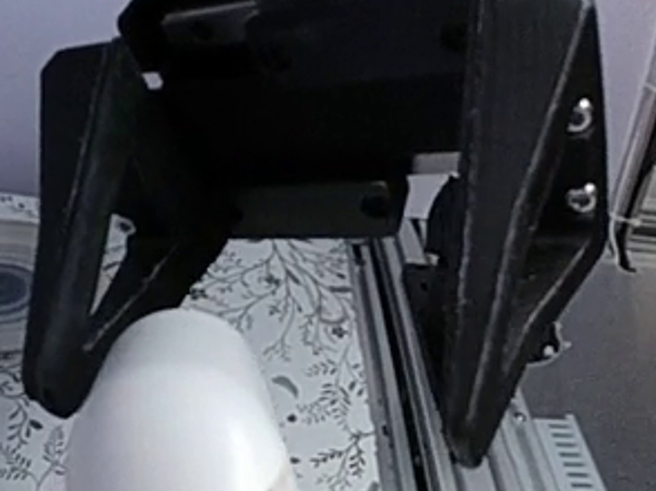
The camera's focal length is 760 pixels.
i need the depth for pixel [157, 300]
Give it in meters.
Close to 0.171 meters.
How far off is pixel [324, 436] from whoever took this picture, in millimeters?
About 534 millimeters from the camera.
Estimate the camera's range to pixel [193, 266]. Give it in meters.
Roughly 0.186 meters.
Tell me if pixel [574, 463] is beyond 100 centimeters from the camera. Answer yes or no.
no
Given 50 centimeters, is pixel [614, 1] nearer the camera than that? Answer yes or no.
no
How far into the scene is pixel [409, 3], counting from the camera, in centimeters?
Looks like 14.0 centimeters.
